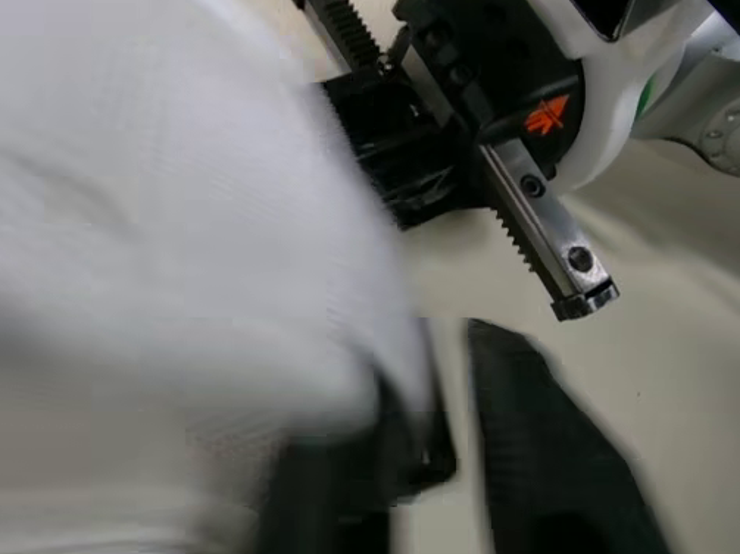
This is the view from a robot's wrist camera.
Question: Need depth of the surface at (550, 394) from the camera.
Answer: Around 74 millimeters.

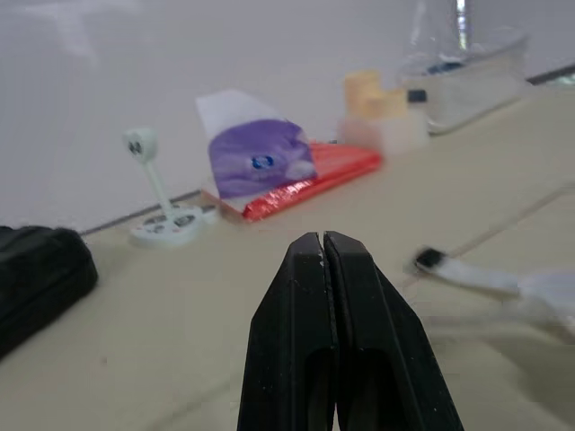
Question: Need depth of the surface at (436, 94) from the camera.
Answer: Around 507 millimeters.

